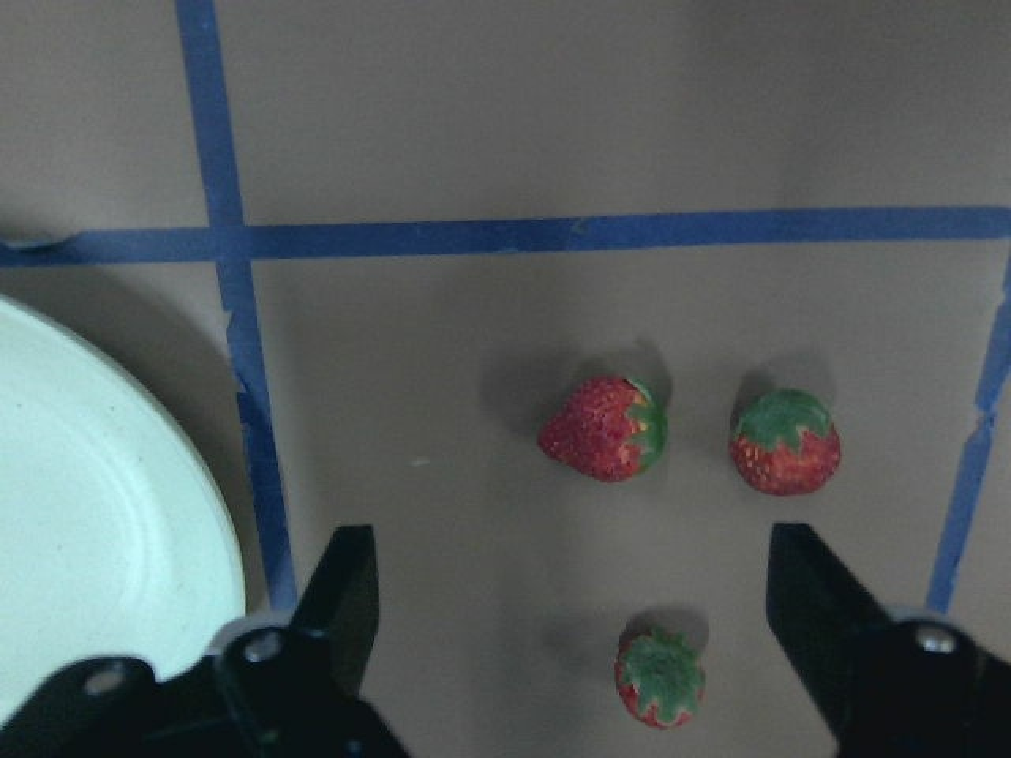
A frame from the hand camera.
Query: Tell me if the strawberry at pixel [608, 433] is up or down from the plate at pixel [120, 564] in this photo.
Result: up
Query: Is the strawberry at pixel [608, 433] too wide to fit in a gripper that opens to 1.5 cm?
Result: yes
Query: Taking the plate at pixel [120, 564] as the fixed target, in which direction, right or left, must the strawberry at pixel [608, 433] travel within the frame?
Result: left
